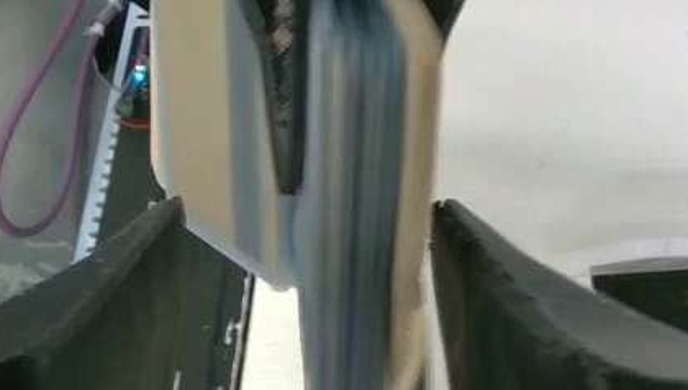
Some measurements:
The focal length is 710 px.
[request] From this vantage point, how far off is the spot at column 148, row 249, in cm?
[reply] It's 11.3 cm away.
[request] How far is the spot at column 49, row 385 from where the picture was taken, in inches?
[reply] Depth: 2.9 in.
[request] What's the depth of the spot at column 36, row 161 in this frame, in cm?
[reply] Looks like 51.6 cm.
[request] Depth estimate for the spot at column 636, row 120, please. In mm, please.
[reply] That's 505 mm.
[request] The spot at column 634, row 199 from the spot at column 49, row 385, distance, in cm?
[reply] Just about 47.8 cm.
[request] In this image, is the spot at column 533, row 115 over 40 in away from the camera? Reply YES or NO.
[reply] NO
